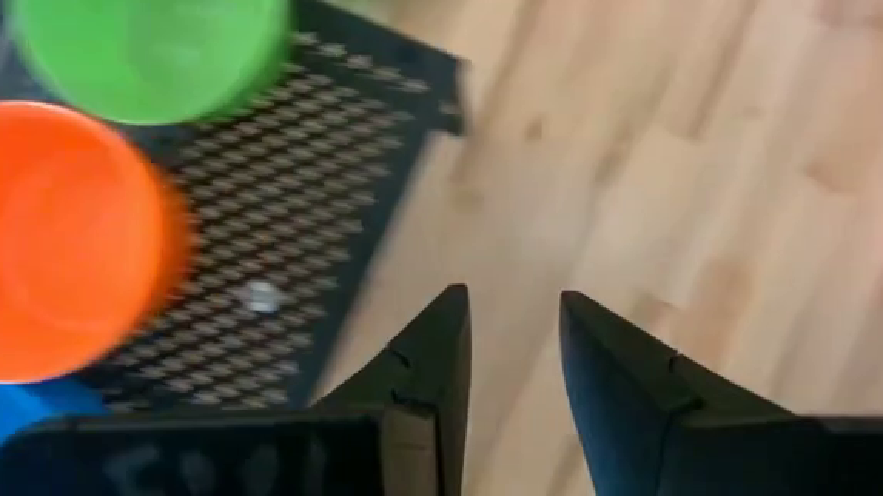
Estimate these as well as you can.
I need to center on the orange mini bowl at pixel (82, 219). Shift left or right?
Answer: left
Should the TCP slide left or right to align with the green bowl at pixel (151, 17)?
Answer: left
How far should the end effector advance along its axis to be level with the orange mini bowl at pixel (82, 219)?
Answer: 0.138 m
How much reach is still needed along the approach axis to get level with the green bowl at pixel (151, 17)?
Answer: 0.183 m
